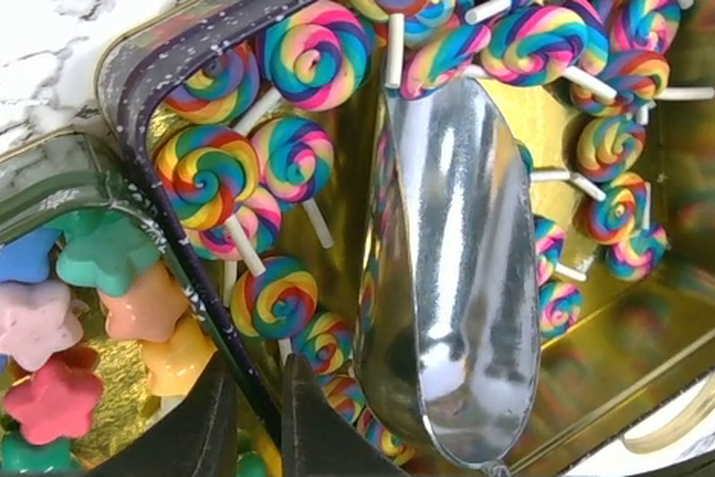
How long is the shiny metal scoop at <446, 363> please? 9 centimeters
